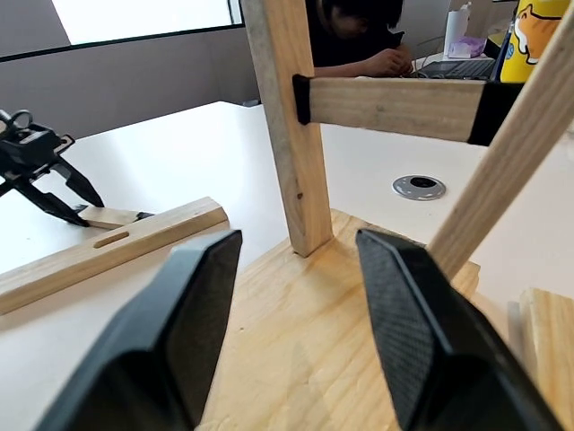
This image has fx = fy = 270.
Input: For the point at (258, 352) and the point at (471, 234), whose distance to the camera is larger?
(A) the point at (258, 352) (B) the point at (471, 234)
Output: A
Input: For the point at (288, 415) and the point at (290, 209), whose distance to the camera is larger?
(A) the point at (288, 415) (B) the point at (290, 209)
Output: B
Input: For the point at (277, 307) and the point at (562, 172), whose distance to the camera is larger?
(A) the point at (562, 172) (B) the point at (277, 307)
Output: A
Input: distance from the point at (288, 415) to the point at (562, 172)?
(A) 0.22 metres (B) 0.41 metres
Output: B
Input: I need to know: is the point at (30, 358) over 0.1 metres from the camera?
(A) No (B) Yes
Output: B
